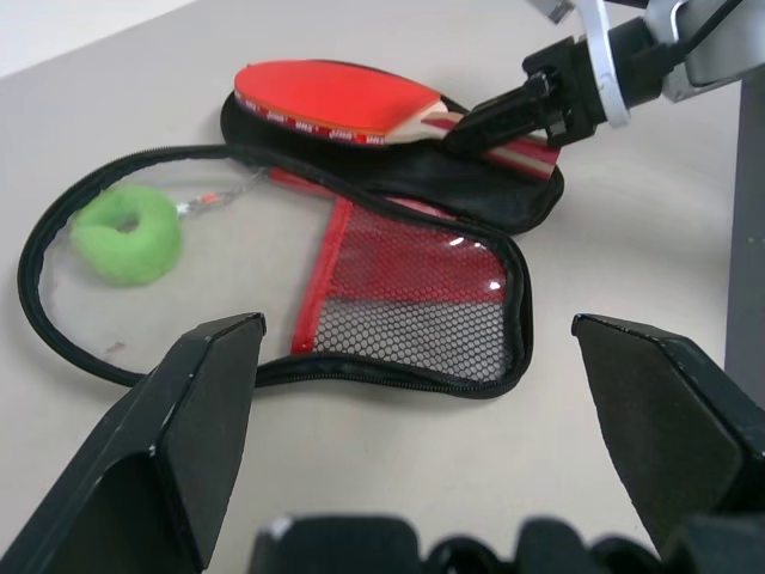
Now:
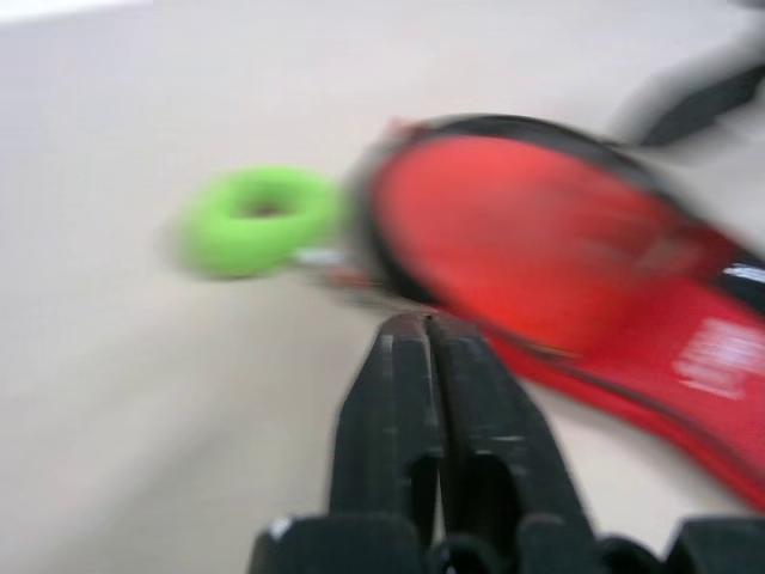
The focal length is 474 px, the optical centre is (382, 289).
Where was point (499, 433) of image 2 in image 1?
on the gripper
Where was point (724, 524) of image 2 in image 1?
on the gripper
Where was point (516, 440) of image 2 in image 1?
on the gripper
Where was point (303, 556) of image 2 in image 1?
on the gripper
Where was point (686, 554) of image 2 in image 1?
on the gripper
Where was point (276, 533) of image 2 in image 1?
on the gripper
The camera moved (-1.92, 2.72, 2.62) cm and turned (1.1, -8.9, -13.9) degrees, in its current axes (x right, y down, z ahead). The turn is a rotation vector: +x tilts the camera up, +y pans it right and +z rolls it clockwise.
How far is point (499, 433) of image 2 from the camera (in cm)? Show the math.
Match in image 1: it moves with the camera, so can't triangulate
Estimated depth: about 6.3 cm
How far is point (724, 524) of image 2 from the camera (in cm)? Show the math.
Match in image 1: it moves with the camera, so can't triangulate
Estimated depth: about 5.2 cm
